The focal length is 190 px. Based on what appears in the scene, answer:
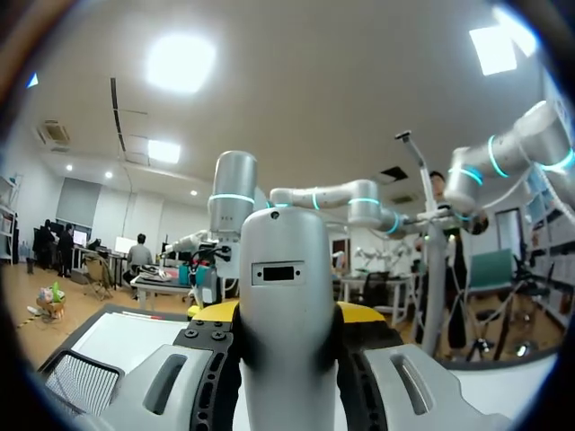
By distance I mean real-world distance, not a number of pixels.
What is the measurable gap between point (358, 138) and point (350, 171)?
965mm

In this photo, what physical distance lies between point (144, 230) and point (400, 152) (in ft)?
18.536

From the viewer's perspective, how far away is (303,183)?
3.827 metres

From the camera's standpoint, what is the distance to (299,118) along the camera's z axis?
204.3cm

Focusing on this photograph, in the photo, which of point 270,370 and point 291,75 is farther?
point 291,75

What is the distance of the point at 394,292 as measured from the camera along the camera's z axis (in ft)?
8.114

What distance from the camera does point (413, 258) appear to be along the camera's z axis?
13.610ft

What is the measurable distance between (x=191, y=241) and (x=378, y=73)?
2.264m

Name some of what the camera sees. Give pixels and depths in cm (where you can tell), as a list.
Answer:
- basket (76, 382)
- probe (286, 305): 7.7 cm

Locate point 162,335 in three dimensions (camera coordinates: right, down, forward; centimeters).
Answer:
(-32.0, 27.9, 32.5)

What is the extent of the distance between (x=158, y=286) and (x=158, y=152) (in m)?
2.578

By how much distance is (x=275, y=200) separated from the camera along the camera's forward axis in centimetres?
87.2

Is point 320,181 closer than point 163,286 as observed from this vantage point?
No

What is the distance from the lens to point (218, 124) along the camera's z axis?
6.938 ft

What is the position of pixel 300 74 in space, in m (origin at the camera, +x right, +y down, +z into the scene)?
(0.080, -1.408, 1.416)

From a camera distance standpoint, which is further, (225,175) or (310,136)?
(310,136)

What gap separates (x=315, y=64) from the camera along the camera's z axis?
1.274 meters

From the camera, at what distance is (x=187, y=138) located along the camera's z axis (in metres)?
2.333
